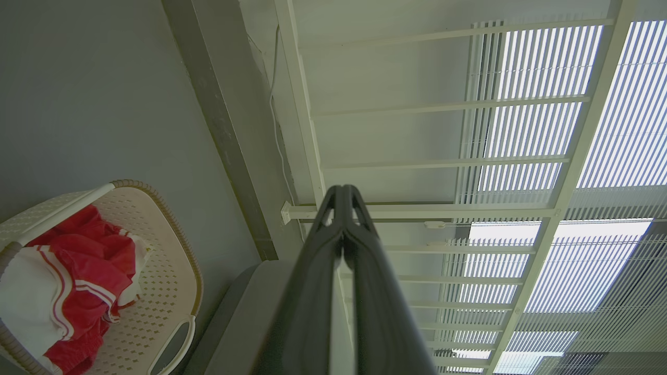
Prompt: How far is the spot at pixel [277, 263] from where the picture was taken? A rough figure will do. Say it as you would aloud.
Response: twenty-nine inches

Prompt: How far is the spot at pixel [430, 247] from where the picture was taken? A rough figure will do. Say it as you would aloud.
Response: forty-three inches

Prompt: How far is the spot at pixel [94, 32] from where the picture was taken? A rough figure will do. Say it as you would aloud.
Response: sixteen inches

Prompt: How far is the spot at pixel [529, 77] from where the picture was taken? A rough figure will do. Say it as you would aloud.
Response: thirty-one inches

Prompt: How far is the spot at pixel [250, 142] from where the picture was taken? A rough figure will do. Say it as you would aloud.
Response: thirty-two inches

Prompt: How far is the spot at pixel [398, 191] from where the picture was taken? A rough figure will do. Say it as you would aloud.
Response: forty-five inches

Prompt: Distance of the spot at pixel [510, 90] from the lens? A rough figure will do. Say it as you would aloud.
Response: thirty-two inches

